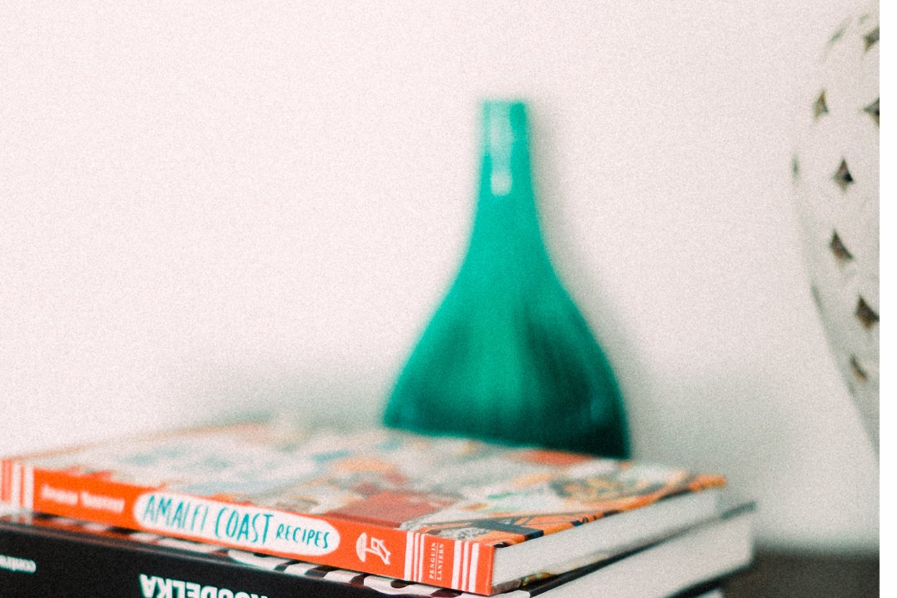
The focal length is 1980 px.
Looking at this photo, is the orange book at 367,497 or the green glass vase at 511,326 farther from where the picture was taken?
green glass vase
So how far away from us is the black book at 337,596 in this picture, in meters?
0.936
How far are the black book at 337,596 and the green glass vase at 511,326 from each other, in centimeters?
42.1
